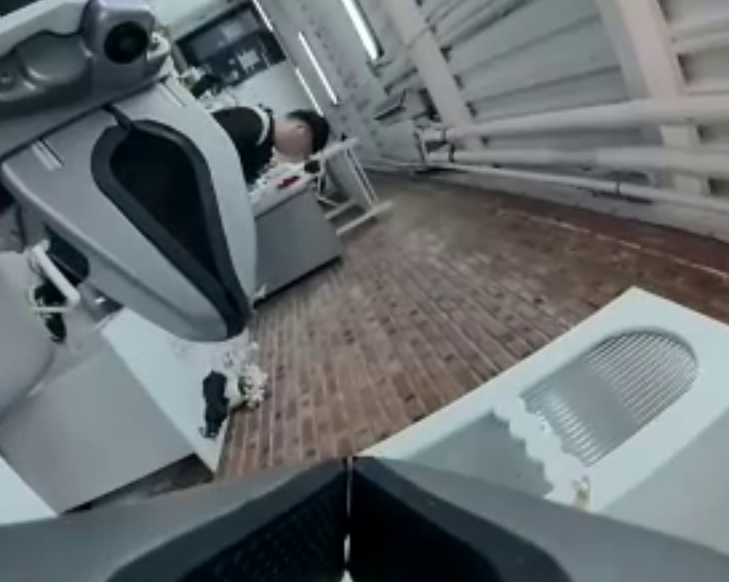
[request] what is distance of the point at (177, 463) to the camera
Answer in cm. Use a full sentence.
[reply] The estimated depth of the point at (177, 463) from the camera is 132 cm.
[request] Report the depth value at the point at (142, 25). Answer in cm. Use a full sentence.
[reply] The distance from the camera to the point at (142, 25) is 12 cm.
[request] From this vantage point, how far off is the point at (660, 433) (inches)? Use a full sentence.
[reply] The point at (660, 433) has a depth from the camera of 16 in.
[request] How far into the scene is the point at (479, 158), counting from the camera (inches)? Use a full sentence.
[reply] The distance from the camera to the point at (479, 158) is 91 in.
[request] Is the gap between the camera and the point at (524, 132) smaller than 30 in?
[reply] no
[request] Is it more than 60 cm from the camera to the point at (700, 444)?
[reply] no
